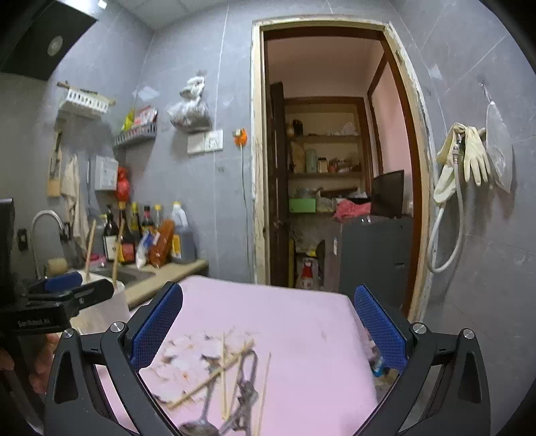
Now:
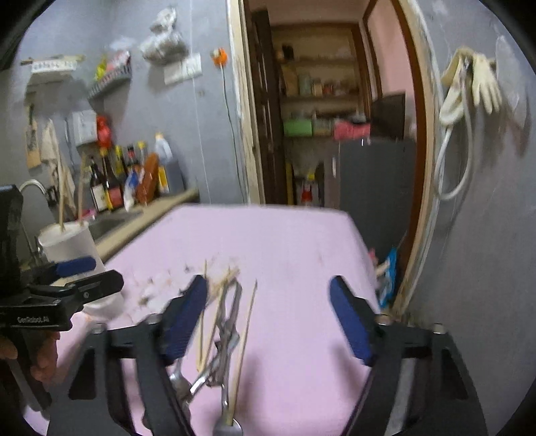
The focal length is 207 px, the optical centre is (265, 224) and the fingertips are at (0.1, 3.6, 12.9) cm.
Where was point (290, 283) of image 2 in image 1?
[299, 357]
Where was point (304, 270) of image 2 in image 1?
[310, 346]
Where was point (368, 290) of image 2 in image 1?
[364, 361]
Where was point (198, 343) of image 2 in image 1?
[222, 398]
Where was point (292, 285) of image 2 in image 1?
[302, 359]
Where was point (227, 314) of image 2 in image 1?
[247, 377]
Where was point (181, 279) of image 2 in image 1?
[203, 345]
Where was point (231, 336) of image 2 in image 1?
[252, 394]
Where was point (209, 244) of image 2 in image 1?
[225, 317]
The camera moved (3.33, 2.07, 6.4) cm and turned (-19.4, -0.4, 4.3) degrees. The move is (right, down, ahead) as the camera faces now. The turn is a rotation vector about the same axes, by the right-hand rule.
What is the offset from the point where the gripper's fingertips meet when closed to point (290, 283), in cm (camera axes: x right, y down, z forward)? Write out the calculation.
Same point in image 1: (299, 357)
Lens distortion: too large to triangulate
Estimated depth ≈ 26.3 cm
Right of the camera ≈ 3.2 cm
Down from the camera ≈ 7.8 cm
Offset = (right, down, depth) - fingertips = (3.2, 7.8, 26.3) - (0.1, 3.6, 12.9) = (3.1, 4.2, 13.4) cm
Would closing now pinch that exact spot? no
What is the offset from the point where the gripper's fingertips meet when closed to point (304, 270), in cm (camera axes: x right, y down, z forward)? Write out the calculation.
Same point in image 1: (310, 346)
Lens distortion: too large to triangulate
Estimated depth ≈ 28.5 cm
Right of the camera ≈ 5.4 cm
Down from the camera ≈ 6.5 cm
Offset = (right, down, depth) - fingertips = (5.4, 6.5, 28.5) - (0.1, 3.6, 12.9) = (5.3, 2.9, 15.6) cm
Would closing now pinch that exact spot? no
